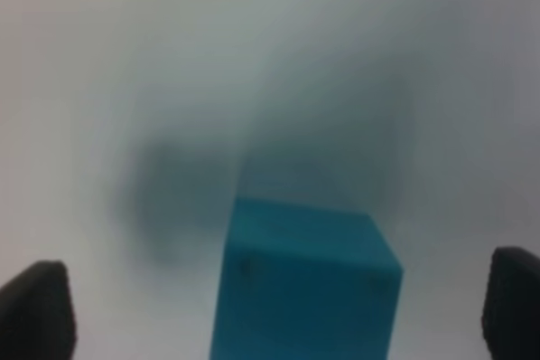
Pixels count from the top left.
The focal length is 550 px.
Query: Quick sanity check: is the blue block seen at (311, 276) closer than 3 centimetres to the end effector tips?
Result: yes
